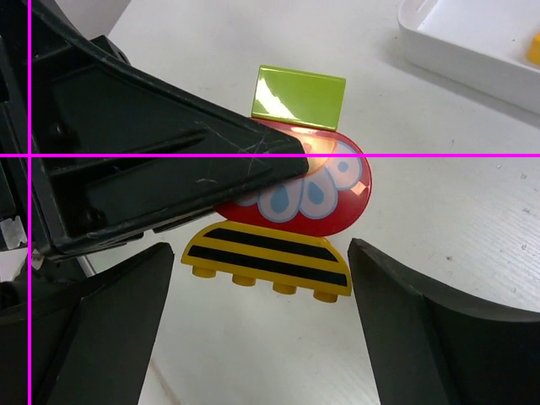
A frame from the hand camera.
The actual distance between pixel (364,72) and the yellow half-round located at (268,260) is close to 0.19 m.
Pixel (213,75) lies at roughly 0.32 m from the camera.
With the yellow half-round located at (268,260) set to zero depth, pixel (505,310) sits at -0.04 m.
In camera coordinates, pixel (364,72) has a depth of 0.25 m.
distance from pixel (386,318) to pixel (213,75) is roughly 0.29 m
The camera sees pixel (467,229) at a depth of 0.20 m.
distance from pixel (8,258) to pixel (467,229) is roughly 0.49 m
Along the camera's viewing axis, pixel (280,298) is 0.24 m out.
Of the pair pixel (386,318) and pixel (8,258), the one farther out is pixel (8,258).
